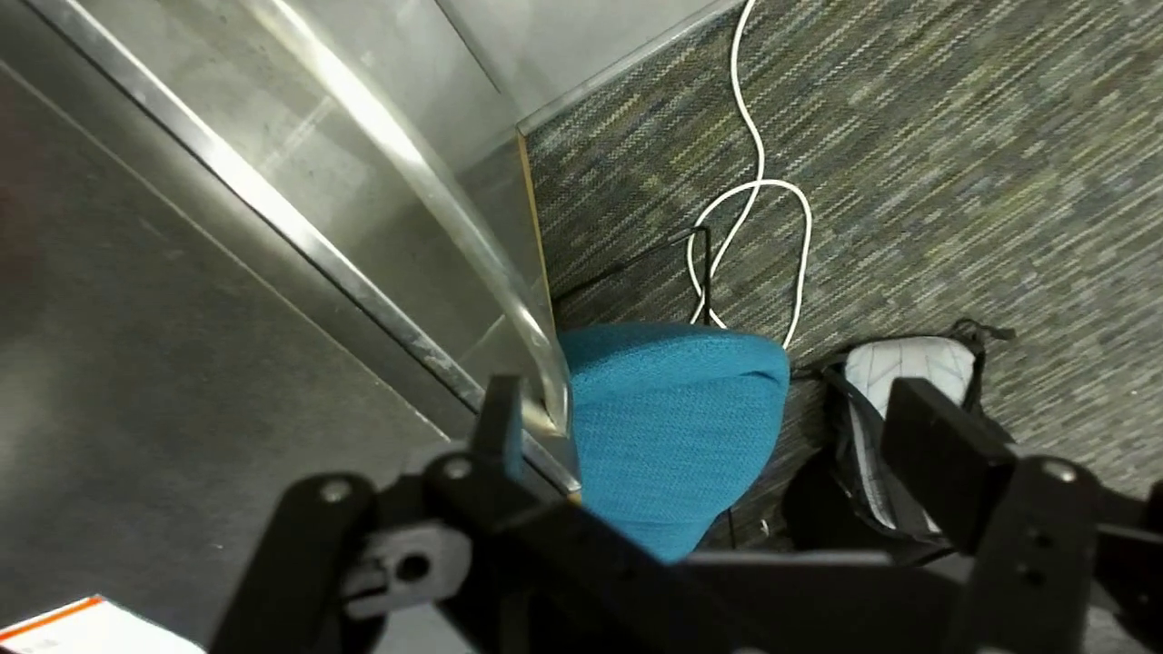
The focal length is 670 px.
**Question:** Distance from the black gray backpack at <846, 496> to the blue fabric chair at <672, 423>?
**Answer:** 0.955 m

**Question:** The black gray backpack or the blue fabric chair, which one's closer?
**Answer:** the blue fabric chair

